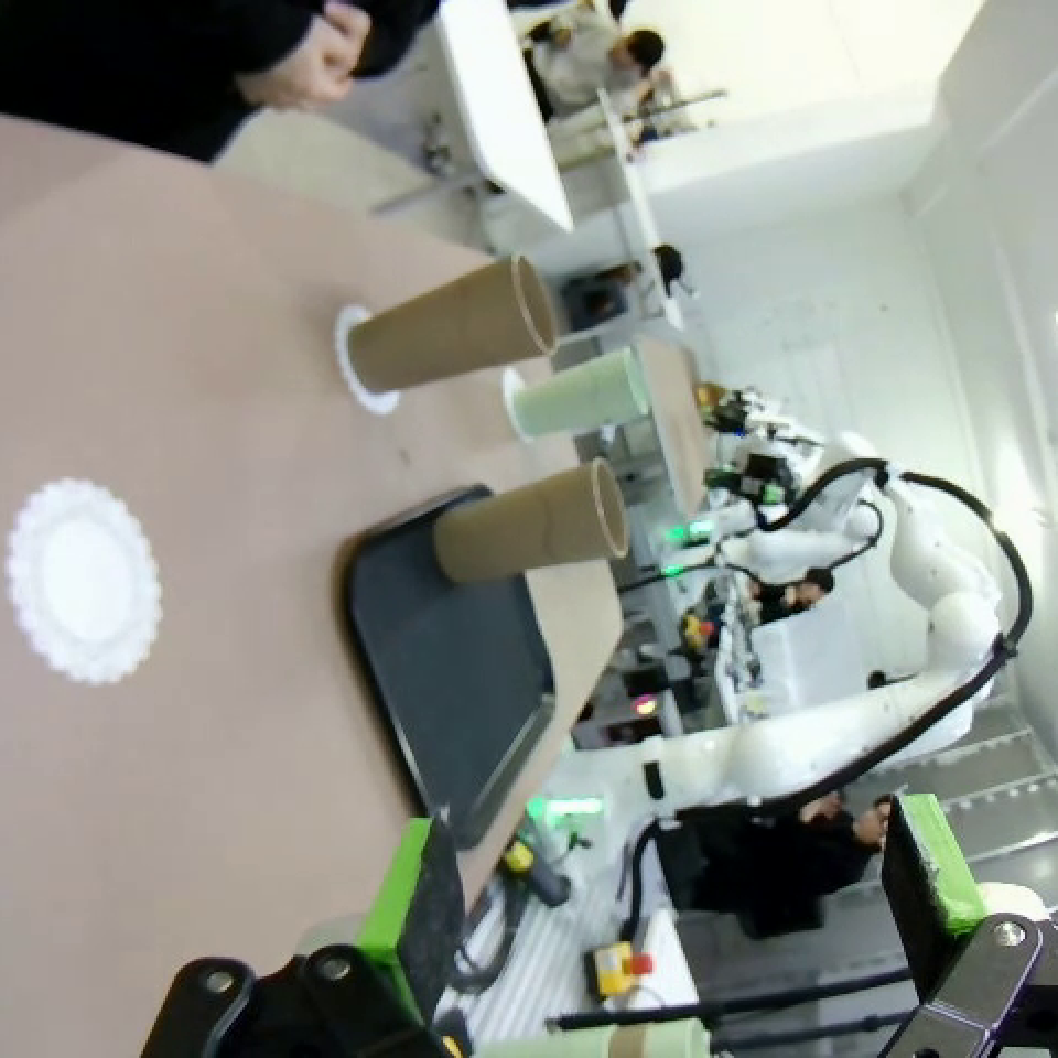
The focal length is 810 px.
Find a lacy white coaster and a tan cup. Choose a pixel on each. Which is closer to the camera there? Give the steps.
Lacy white coaster: at (80, 571), depth ≈ 32.8 cm
Tan cup: at (560, 519), depth ≈ 66.3 cm
Comparison: 32.8 < 66.3
Answer: lacy white coaster
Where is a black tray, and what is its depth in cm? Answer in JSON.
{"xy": [452, 660], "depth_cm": 68.7}
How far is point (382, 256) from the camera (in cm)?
73.7
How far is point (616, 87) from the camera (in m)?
3.305
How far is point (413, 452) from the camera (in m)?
0.713
